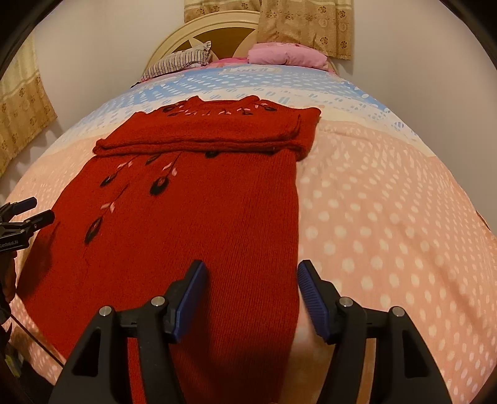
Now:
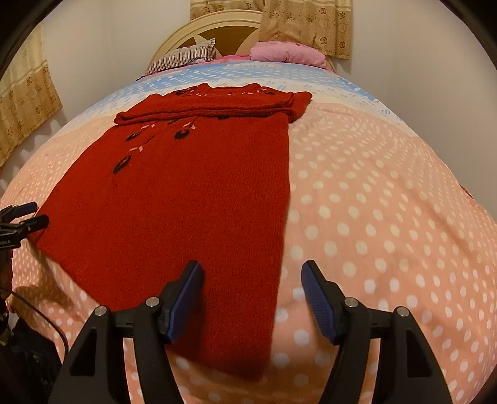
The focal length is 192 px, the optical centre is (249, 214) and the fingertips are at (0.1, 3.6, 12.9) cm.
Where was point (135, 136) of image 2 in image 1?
[110, 181]
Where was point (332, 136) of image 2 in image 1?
[351, 183]
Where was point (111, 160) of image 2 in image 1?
[84, 218]
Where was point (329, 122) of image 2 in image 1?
[345, 156]
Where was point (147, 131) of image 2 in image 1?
[123, 174]
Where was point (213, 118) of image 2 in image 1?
[200, 155]
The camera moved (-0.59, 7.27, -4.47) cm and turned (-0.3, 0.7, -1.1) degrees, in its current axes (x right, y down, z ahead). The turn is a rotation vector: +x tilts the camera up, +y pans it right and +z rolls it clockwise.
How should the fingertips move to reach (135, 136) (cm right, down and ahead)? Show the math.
Match in image 1: (110, 181)
Lens distortion: too large to triangulate
Depth ≈ 24.1 cm
Right of the camera ≈ -17.8 cm
Down from the camera ≈ -12.2 cm
From the fingertips = (right, down, depth) − fingertips = (-17.8, -12.2, 24.1) − (0.1, 3.6, 12.9) = (-17.9, -15.8, 11.2) cm
Would the fingertips close on that exact spot? no
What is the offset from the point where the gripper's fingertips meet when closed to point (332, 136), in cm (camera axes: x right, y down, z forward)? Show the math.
Match in image 1: (351, 183)
Lens distortion: too large to triangulate
Depth ≈ 22.6 cm
Right of the camera ≈ 11.1 cm
Down from the camera ≈ -10.6 cm
From the fingertips = (right, down, depth) − fingertips = (11.1, -10.6, 22.6) − (0.1, 3.6, 12.9) = (11.0, -14.2, 9.7) cm
Would the fingertips close on that exact spot? no
